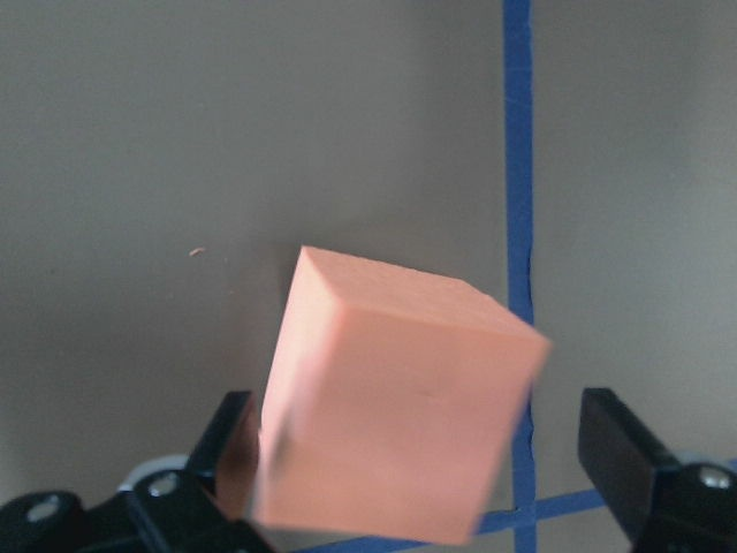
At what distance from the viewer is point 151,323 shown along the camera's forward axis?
0.590 ft

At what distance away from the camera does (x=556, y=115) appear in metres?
0.184

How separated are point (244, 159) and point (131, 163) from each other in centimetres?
3.4

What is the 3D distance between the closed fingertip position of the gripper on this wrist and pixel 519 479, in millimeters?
89

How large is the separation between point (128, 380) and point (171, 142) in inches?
3.22

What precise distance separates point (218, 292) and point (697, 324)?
18.5 cm

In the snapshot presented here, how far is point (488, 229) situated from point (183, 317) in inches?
4.30

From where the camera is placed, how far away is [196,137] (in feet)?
0.551

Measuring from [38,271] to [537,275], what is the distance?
0.552ft

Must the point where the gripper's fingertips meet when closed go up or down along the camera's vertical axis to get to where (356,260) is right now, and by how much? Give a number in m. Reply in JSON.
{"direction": "up", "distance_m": 0.043}

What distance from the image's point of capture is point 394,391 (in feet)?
0.422

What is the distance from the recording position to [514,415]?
0.136 meters

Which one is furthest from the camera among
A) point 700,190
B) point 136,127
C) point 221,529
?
point 700,190

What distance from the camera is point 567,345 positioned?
207 millimetres

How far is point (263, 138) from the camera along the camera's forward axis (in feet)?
0.561

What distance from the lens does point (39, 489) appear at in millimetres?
188

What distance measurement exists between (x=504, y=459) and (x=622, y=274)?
8.6 centimetres

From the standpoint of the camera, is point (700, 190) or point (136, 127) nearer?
point (136, 127)

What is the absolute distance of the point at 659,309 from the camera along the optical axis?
21.0 cm

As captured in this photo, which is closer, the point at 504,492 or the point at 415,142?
the point at 415,142

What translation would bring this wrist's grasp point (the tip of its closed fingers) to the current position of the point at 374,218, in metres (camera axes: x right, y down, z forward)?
(-0.012, -0.058, 0.024)

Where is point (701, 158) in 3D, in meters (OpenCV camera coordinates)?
(0.119, -0.043, 0.197)

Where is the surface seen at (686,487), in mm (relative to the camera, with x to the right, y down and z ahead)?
(57, 39, 98)

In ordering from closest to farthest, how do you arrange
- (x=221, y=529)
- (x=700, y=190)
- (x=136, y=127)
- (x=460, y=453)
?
(x=221, y=529) → (x=460, y=453) → (x=136, y=127) → (x=700, y=190)

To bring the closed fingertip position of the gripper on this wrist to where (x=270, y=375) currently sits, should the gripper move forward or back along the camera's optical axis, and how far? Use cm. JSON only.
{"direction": "forward", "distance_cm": 3.0}

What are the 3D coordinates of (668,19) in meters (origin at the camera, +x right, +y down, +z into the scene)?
(0.099, -0.087, 0.182)

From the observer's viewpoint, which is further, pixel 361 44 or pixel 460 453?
pixel 361 44
